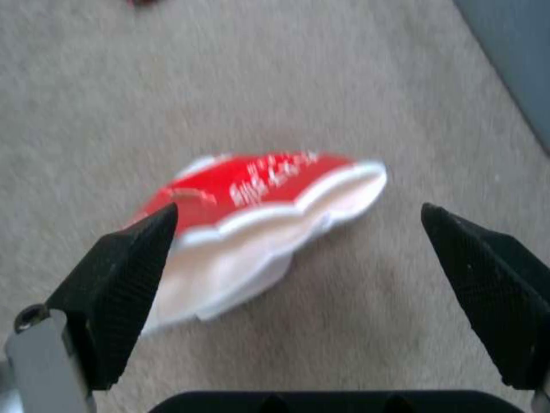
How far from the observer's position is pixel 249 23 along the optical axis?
0.279 metres

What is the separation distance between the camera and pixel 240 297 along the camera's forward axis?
6.90 inches

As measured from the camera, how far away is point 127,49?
24.4 cm

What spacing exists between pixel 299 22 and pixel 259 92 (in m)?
0.091

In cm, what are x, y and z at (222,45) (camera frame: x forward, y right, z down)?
(26.2, -5.1, -11.5)

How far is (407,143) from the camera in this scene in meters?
0.248

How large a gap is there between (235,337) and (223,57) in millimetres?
186

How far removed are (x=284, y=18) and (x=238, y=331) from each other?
0.788ft

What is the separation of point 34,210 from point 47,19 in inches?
5.82

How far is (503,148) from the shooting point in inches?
10.29

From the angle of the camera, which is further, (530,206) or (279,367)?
(530,206)

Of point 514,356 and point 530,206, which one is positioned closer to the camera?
point 514,356

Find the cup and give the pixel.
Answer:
(252,218)

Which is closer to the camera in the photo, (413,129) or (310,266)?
(310,266)

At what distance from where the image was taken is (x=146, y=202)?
19.3 centimetres

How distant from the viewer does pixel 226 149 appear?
21.9 centimetres

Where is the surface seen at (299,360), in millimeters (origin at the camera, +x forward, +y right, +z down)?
(170, 15, 70)

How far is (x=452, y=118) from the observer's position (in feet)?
0.881
